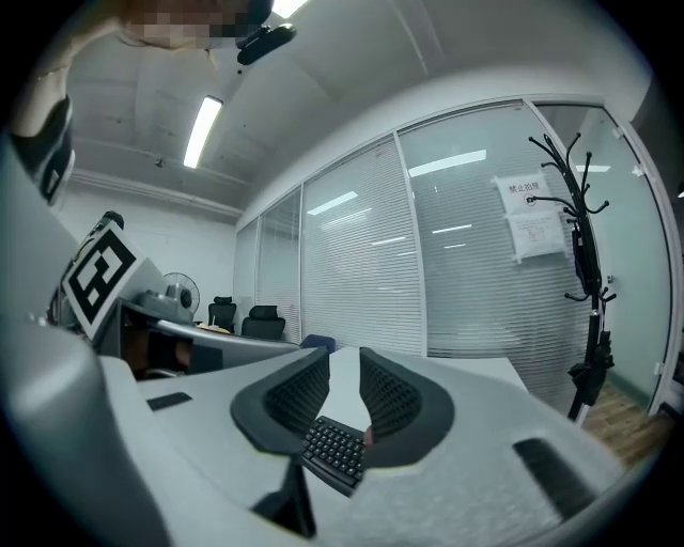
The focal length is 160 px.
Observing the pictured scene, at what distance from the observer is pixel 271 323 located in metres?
1.554

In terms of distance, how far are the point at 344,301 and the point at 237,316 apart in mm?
2497

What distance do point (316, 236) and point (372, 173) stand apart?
0.729 meters

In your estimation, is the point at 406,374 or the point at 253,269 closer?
the point at 406,374

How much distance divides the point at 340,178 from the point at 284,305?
140.2cm

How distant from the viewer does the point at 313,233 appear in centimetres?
149.3

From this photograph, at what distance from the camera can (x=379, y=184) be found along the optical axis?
43.80 inches

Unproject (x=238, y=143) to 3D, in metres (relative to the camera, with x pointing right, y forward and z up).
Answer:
(-1.882, 2.167, 2.230)

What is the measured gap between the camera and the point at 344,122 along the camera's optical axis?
142.0 centimetres

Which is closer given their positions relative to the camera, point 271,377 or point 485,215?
point 271,377

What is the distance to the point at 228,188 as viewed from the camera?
2.940 meters

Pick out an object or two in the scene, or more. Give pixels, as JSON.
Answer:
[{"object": "keyboard", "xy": [333, 450]}]

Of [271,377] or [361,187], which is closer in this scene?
[271,377]

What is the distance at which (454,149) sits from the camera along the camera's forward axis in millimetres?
778

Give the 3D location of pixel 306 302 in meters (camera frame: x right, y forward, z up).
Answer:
(-0.343, 1.456, -0.339)

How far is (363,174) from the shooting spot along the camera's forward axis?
1212mm

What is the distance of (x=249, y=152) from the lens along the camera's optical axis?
7.887 feet

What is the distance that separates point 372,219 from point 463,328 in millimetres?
901
